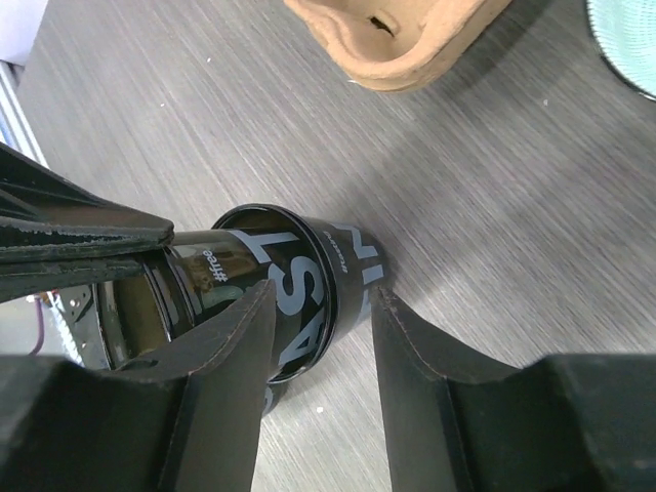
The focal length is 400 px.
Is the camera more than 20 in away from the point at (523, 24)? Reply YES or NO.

NO

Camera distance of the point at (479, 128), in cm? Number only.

23.0

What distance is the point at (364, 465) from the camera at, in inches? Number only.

11.3

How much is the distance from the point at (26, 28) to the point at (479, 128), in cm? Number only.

66.0

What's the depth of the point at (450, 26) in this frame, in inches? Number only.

6.6

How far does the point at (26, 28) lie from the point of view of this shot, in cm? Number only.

56.4

